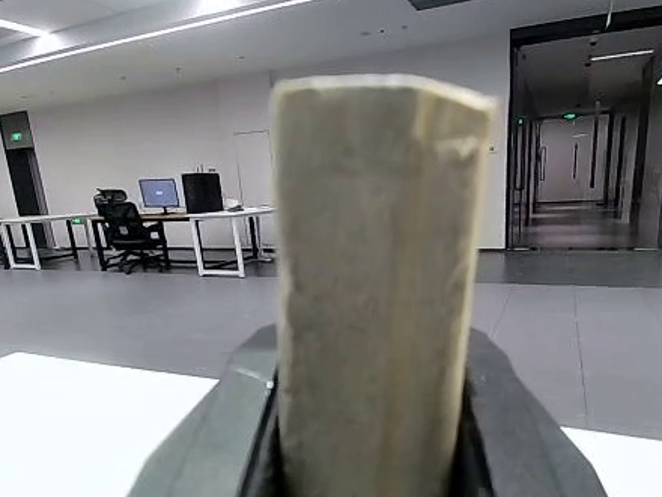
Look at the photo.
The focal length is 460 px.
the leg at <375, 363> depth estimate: 59mm
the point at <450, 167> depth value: 60mm
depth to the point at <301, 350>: 62mm
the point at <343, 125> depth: 60mm
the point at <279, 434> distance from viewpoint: 63mm
